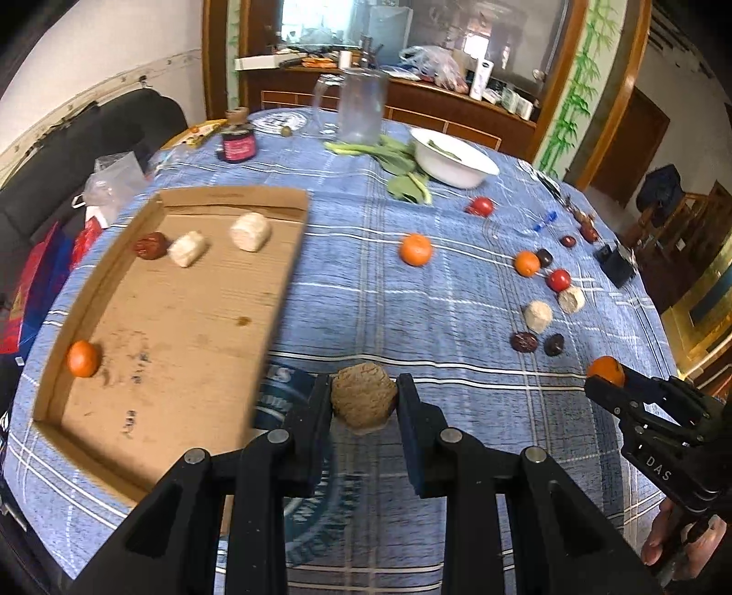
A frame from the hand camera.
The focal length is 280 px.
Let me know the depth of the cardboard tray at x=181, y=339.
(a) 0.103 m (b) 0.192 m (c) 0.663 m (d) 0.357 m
(b)
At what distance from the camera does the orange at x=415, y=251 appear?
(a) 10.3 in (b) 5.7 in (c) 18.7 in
(a)
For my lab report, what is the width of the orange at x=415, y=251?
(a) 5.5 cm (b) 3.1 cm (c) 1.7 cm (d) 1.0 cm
(b)
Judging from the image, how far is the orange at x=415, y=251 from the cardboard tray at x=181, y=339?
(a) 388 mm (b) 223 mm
(b)
